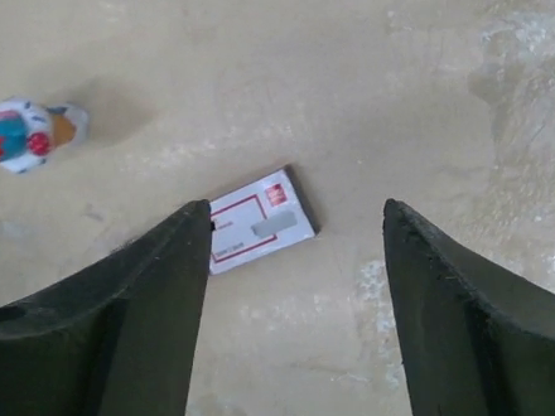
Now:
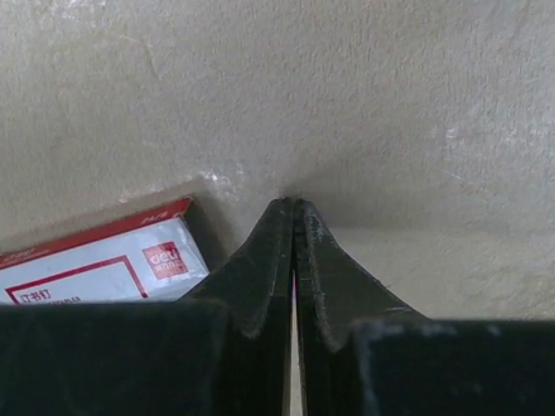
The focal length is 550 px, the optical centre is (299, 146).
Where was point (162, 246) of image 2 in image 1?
[274, 186]
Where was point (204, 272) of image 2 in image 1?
[295, 199]
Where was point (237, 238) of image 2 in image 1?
[313, 187]
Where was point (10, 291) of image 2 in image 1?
hidden
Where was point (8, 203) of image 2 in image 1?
[198, 177]
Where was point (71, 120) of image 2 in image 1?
[231, 128]
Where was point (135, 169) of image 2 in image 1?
[261, 152]
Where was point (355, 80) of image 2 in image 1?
[364, 94]
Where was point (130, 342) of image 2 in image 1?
on the gripper
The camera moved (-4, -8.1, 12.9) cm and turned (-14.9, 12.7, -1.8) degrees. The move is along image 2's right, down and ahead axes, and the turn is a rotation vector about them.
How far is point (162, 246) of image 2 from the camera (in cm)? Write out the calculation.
Match in image 1: (274, 186)
Lens distortion: small
Without the rotation = (274, 186) rotated by (14.9, -12.7, 1.8) degrees = (147, 37)
Shift in y = 37 - 246 = -209 px
Pixels from centre = 37 - 146 = -109 px
Depth = (focal length × move down - pixels from centre × move ahead) / shift = (550 × (-8.1) - (-109) × 12.9) / (-209) = (-4455 - (-1406.1)) / (-209) = -3048.9 / (-209) = 14.6 cm
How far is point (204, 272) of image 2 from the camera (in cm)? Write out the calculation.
Match in image 1: (295, 199)
Lens distortion: small
Without the rotation = (295, 199) rotated by (14.9, -12.7, 1.8) degrees = (170, 52)
Shift in y = 52 - 272 = -220 px
Pixels from centre = 52 - 146 = -94 px
Depth = (focal length × move down - pixels from centre × move ahead) / shift = (550 × (-8.1) - (-94) × 12.9) / (-220) = (-4455 - (-1212.6)) / (-220) = -3242.4 / (-220) = 14.7 cm
